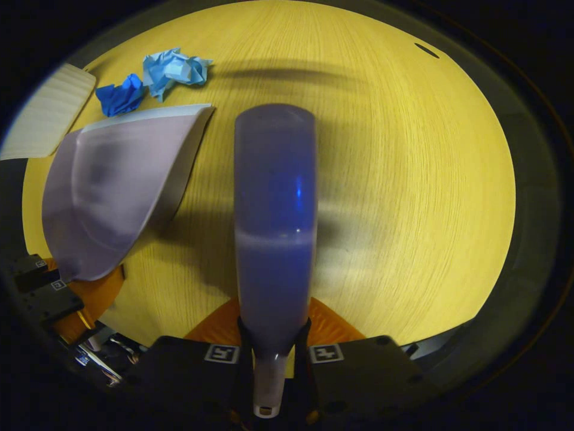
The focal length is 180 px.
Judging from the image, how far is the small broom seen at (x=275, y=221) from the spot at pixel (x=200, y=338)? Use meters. The distance is about 0.089 meters.
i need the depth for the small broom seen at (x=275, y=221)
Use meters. I'd say 0.078 meters.
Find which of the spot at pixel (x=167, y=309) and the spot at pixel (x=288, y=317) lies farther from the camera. The spot at pixel (x=167, y=309), it's more distant.
